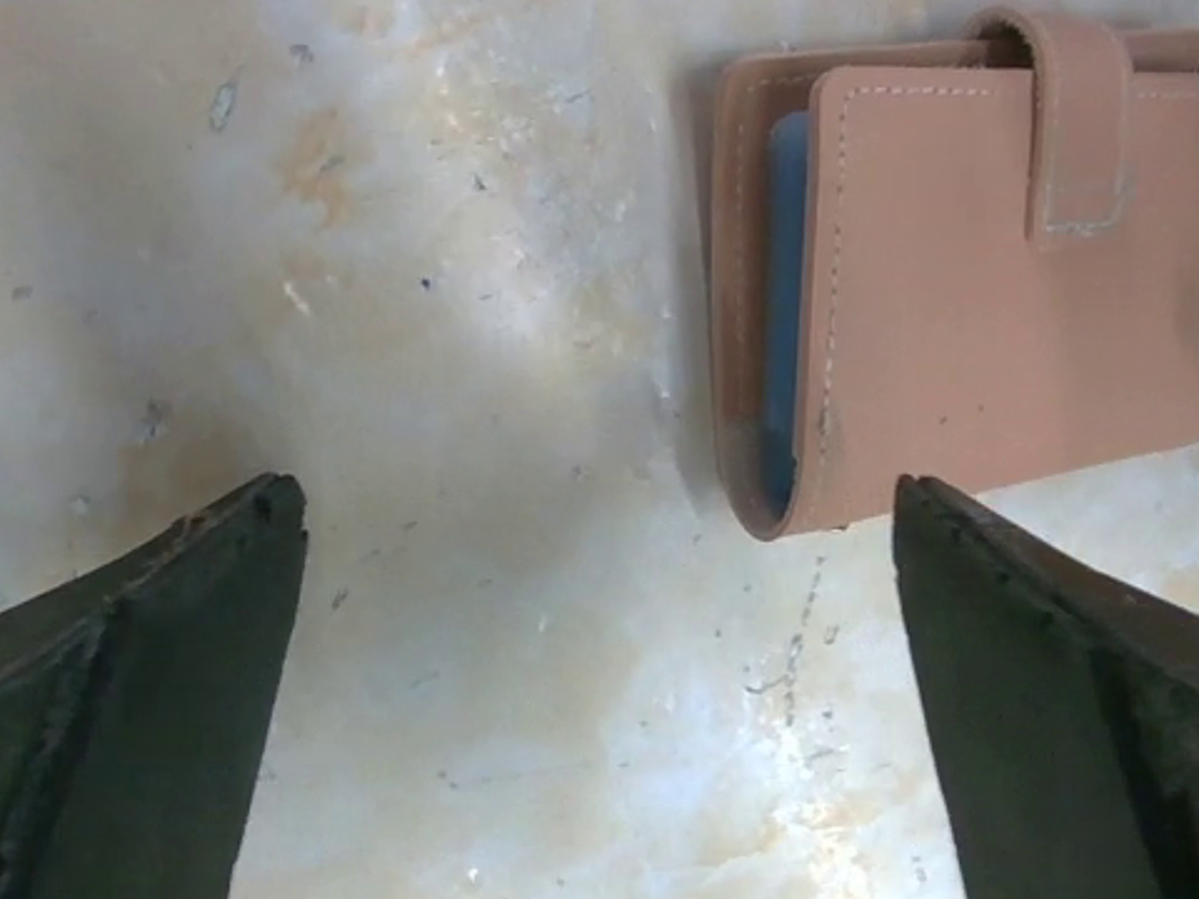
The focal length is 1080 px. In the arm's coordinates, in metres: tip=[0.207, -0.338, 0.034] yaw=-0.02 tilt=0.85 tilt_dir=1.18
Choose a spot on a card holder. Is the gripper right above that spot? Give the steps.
Card holder: at (1037, 153)
Spot straight below the gripper: (539, 474)
Error right in the image ≈ 0.073 m
Error up in the image ≈ 0.050 m
Image right, in the arm's axes = (cos(yaw), sin(yaw)) = (cos(-0.02), sin(-0.02)) = (1.000, -0.020)
Image up, in the arm's axes = (-sin(yaw), cos(yaw)) = (0.020, 1.000)
Move = error right × image right + error up × image up = 0.073 × (1.000, -0.020) + 0.050 × (0.020, 1.000) = (0.074, 0.049) m
Goal = tip + move = (0.207, -0.338) + (0.074, 0.049) = (0.281, -0.289) m
Distance to move = √(0.074² + 0.049²) = 0.089 m
Lined up (within 0.02 m)? 0.089 ≥ 0.02, so no
